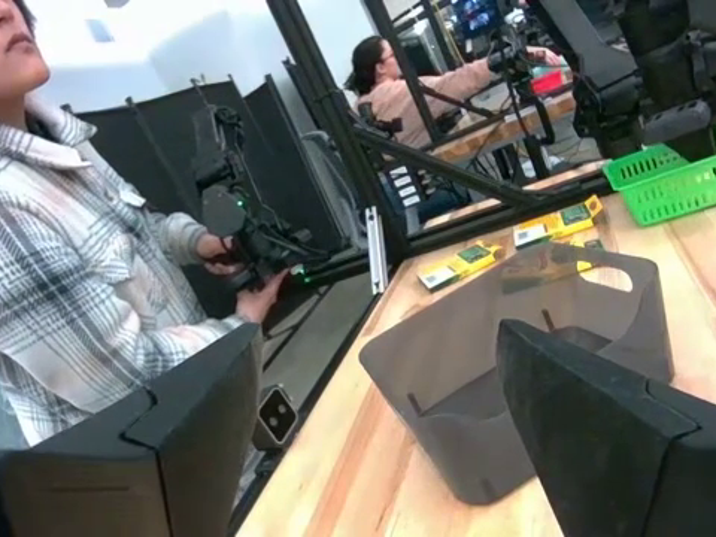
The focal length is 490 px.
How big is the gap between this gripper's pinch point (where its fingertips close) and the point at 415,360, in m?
0.300

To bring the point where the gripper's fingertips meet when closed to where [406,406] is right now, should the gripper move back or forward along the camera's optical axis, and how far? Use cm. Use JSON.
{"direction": "forward", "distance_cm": 27.2}

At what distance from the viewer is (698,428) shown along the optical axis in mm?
61

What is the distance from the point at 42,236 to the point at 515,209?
0.625m

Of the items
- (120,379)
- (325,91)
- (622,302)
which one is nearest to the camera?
(622,302)

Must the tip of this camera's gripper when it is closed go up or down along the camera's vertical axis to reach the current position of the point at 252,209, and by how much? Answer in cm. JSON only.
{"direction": "up", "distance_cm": 10.0}

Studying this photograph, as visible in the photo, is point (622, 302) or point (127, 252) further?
point (127, 252)

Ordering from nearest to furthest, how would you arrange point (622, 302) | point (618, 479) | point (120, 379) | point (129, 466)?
point (129, 466)
point (618, 479)
point (622, 302)
point (120, 379)

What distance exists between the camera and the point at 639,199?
522mm

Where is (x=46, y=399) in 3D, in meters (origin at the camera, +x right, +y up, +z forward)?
(-0.375, -0.157, 0.569)

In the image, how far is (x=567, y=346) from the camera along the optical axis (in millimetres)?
94

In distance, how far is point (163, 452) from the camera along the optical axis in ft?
0.180

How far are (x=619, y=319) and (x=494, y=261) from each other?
290mm

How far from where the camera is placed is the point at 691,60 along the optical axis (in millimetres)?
456

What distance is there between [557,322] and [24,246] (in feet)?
1.780

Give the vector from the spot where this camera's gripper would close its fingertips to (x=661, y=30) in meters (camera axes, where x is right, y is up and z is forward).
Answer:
(0.274, 0.241, 0.344)

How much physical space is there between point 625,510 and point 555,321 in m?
0.364

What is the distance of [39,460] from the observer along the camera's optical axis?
34mm

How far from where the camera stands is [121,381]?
0.536m

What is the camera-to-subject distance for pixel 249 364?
8.6 cm

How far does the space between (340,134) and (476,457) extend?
21.97 inches

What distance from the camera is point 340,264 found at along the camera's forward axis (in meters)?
0.836

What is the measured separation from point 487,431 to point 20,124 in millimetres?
724

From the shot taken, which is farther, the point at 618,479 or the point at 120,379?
the point at 120,379

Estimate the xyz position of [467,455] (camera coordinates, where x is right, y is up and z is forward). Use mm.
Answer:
(66, -114, 294)

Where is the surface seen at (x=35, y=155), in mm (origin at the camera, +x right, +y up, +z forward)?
(-425, 148, 622)

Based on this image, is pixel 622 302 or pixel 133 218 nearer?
pixel 622 302
